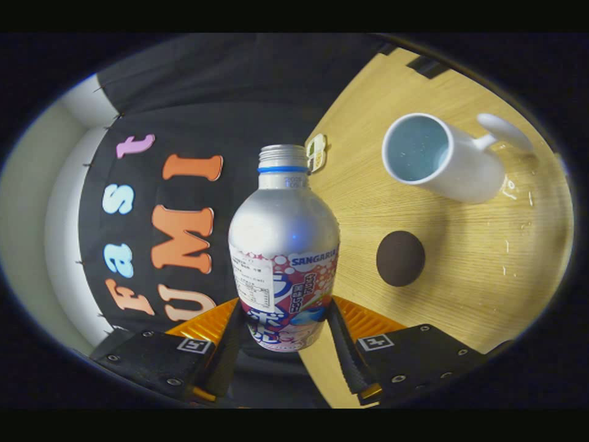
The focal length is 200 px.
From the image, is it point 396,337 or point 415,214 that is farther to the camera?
point 415,214

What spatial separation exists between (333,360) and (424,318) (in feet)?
0.949

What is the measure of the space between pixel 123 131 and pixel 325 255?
999mm

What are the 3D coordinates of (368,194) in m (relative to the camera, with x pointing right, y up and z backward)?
(0.113, 0.046, -0.291)

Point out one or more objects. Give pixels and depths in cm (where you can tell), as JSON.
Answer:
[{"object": "dark round coaster", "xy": [400, 258], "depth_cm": 21.1}, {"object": "white ceramic cup", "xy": [435, 156]}, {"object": "silver aluminium bottle", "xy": [283, 245], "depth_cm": 8.9}, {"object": "pale wood-grain worktop", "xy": [457, 257]}]

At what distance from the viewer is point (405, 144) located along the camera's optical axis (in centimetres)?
13.0

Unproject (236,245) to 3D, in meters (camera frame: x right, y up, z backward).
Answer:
(-0.029, -0.014, -0.098)

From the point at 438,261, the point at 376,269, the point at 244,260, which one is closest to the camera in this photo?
the point at 244,260

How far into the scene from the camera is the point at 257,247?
90 millimetres

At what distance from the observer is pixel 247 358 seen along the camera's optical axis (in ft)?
2.327

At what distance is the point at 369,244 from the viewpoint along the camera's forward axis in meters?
0.283

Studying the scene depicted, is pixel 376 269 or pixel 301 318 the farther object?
pixel 376 269

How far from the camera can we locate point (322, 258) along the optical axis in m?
0.097

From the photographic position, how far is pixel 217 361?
62mm

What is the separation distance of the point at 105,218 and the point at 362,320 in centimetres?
97.5

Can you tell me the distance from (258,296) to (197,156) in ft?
2.346

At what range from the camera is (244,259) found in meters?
0.096

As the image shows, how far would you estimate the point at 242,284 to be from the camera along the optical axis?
106 millimetres
